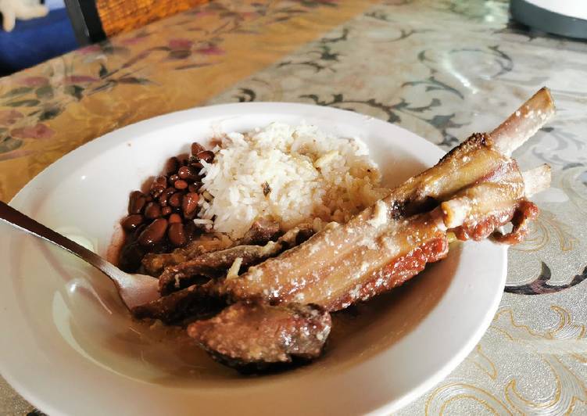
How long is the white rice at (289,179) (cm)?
Around 10 centimetres, longest side.
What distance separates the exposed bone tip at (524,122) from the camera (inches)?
11 inches or so.
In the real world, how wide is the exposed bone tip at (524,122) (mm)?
My estimate is 13 millimetres.
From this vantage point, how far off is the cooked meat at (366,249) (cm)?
It's 26 centimetres away.
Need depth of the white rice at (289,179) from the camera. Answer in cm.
The white rice at (289,179) sits about 35 centimetres away.
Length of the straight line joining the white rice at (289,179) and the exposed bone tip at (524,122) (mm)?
It comes to 130 millimetres.
